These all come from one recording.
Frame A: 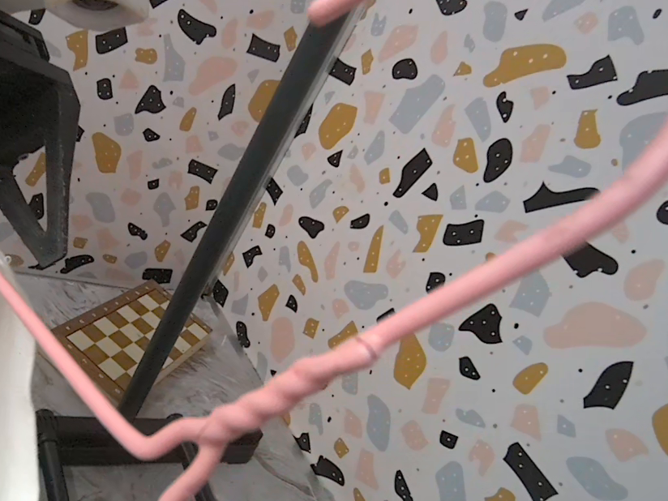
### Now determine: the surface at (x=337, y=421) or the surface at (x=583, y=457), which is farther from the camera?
the surface at (x=337, y=421)

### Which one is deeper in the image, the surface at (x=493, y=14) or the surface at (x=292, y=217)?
the surface at (x=292, y=217)

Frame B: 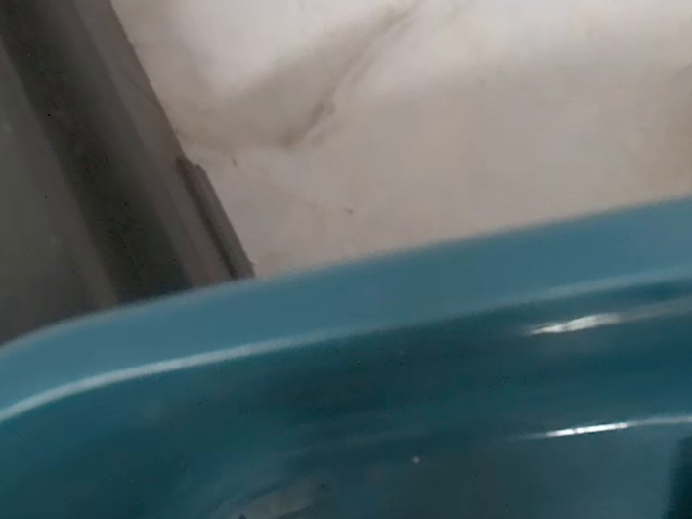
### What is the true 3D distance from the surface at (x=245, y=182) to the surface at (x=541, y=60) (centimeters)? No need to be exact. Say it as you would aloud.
six centimetres

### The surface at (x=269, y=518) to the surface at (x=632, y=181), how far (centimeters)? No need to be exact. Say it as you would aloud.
eight centimetres

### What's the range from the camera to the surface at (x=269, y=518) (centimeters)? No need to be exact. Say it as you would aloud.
eleven centimetres

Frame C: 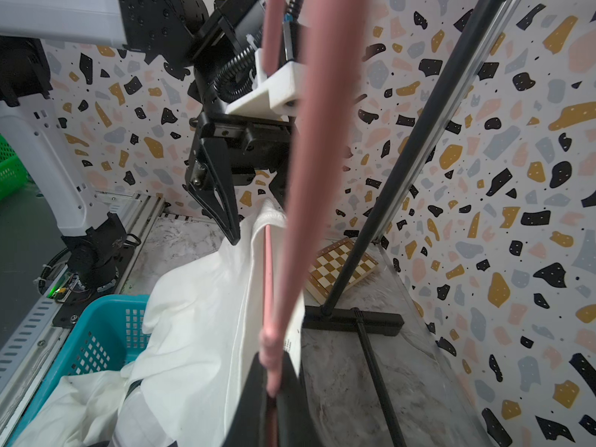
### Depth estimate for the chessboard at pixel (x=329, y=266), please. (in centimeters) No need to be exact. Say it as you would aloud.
sixty-nine centimetres

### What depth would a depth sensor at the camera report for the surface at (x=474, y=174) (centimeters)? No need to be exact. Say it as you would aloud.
sixty-three centimetres

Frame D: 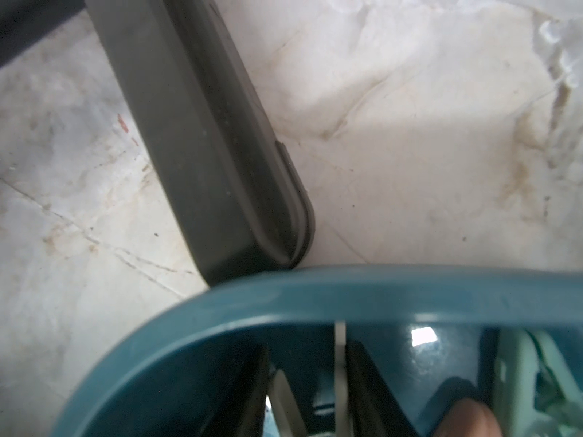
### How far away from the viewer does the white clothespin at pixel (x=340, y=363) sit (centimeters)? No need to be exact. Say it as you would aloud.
nine centimetres

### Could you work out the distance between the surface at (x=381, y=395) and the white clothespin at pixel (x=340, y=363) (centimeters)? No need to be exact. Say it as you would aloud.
two centimetres

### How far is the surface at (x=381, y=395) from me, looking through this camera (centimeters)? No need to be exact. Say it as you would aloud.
seven centimetres

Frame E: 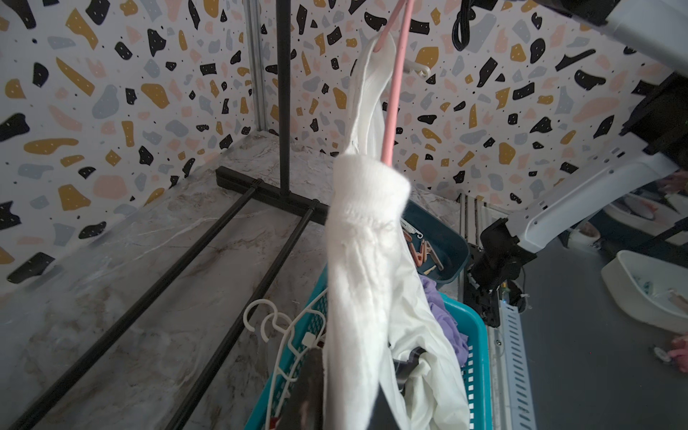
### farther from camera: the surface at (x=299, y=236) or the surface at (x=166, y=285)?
the surface at (x=299, y=236)

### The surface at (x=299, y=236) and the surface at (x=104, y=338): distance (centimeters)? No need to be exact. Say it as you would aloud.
thirty-five centimetres

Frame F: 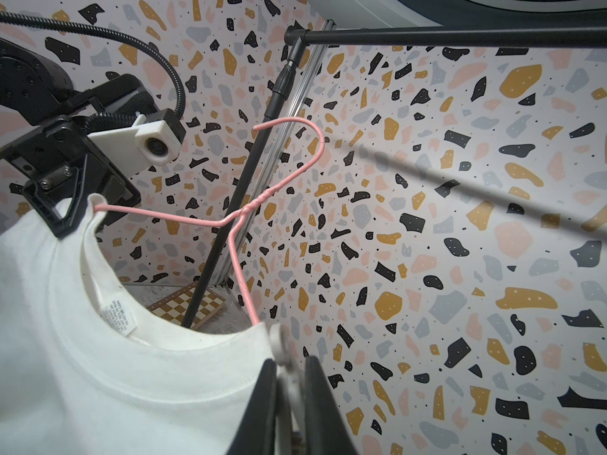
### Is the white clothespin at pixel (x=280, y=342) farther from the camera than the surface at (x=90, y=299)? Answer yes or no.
no

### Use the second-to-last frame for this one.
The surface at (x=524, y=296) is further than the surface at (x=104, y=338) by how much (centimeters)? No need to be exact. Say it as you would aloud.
twenty centimetres

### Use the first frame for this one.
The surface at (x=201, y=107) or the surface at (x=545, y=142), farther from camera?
the surface at (x=201, y=107)

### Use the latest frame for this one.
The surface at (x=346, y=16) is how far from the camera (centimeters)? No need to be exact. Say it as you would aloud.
seventy-eight centimetres

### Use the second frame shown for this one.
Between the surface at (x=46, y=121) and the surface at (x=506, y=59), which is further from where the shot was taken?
the surface at (x=506, y=59)

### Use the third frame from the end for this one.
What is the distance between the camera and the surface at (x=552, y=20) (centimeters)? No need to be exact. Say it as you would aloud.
eight centimetres

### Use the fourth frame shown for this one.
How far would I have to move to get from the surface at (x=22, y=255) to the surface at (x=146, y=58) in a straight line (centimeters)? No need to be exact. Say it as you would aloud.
twelve centimetres

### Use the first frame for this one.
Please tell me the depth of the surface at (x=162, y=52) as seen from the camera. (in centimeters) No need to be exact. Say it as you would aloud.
seventy-one centimetres

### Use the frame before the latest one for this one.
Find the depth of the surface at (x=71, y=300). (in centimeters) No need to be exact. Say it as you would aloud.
forty centimetres

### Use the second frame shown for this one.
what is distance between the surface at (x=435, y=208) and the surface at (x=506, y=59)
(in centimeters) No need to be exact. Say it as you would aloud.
three centimetres

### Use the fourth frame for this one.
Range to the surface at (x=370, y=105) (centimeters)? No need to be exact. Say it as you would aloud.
nine centimetres

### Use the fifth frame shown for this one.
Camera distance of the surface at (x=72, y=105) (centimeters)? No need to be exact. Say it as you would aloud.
forty centimetres

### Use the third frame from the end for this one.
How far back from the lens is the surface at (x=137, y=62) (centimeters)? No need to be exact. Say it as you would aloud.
seven centimetres

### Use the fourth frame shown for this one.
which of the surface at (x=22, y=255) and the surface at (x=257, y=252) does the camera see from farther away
the surface at (x=22, y=255)

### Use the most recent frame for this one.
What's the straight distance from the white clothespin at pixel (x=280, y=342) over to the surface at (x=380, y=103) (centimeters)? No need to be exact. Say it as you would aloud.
seventy-four centimetres

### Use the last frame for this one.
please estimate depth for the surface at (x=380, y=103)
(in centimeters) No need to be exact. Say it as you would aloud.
seventy centimetres

